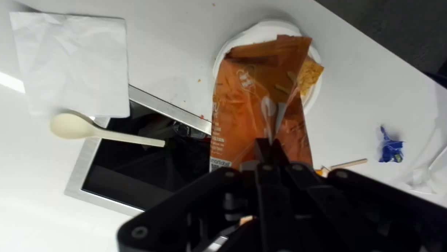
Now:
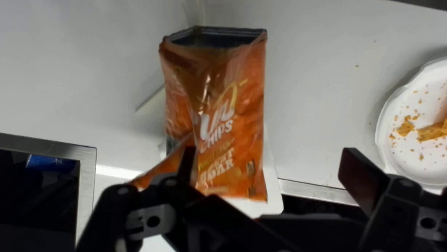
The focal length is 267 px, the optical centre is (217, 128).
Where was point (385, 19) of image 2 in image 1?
out of view
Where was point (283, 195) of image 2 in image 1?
[130, 100]
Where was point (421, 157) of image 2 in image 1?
hidden
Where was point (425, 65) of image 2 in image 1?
[261, 20]
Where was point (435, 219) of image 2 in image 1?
on the gripper
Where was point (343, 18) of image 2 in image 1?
out of view
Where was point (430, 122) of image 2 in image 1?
hidden
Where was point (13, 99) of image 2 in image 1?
out of view
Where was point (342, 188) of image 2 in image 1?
[183, 108]
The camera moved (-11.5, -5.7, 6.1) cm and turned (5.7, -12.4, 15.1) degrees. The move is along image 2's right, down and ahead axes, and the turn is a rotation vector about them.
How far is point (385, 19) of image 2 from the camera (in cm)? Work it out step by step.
In image 1: out of view, so can't triangulate
Estimated depth: about 26.7 cm
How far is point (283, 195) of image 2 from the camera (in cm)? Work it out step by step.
In image 1: (130, 100)
Lens distortion: small
Without the rotation = (130, 100) rotated by (-5.7, 12.4, -15.1) degrees = (189, 142)
Shift in x = 189 - 283 = -94 px
Pixels from centre = 189 - 217 = -28 px
Depth = (focal length * move right - pixels from centre * move ahead) / shift = (267 * (-11.5) - (-28) * 6.1) / (-94) = (-3070.5 - (-170.8)) / (-94) = -2899.7 / (-94) = 30.8 cm
